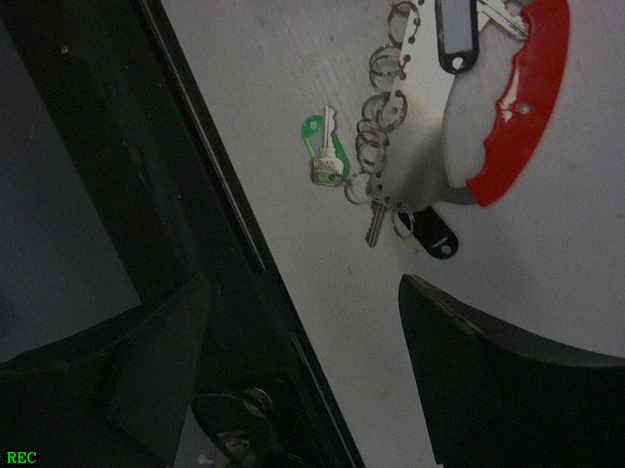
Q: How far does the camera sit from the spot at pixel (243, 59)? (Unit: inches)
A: 10.6 in
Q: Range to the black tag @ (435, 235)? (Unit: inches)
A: 9.9 in
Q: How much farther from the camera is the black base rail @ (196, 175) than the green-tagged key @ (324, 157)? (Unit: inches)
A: 1.8 in
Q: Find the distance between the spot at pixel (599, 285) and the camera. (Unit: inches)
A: 8.8 in
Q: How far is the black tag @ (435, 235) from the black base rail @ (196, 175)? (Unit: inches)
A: 7.5 in
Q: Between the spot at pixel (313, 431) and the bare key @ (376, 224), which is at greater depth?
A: The spot at pixel (313, 431)
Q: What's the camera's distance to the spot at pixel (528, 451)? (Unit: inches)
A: 2.6 in
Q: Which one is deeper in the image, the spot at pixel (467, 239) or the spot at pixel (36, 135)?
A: The spot at pixel (36, 135)
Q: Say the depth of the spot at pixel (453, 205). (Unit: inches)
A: 9.6 in
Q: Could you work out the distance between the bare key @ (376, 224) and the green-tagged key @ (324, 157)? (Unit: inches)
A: 2.3 in
